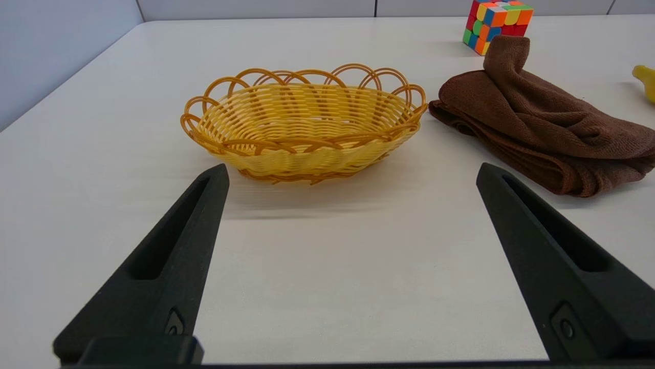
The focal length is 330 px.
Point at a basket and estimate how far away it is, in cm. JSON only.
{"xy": [302, 128], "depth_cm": 29.7}
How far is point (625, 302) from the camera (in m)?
0.066
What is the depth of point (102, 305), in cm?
6.6
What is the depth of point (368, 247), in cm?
21.4
